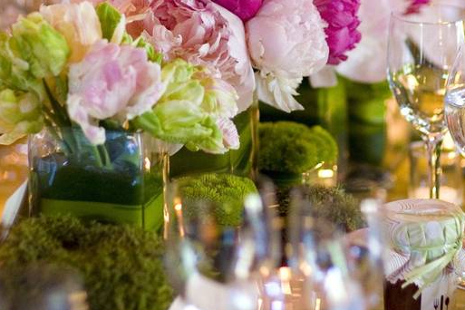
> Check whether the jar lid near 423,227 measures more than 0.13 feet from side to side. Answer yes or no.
Yes.
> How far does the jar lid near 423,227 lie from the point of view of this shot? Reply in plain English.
Somewhere near 4 feet.
